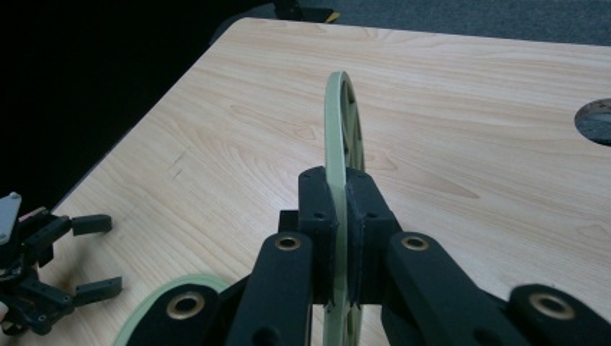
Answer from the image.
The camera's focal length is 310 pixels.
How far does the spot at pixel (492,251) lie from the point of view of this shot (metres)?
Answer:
0.228 m
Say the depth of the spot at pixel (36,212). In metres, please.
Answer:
0.358 m
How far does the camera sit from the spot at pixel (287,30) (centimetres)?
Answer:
48.7 cm
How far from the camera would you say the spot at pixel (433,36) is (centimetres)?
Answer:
36.8 cm
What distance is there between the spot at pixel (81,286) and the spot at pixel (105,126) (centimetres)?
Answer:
79.5 cm
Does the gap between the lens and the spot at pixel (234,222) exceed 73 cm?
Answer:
no
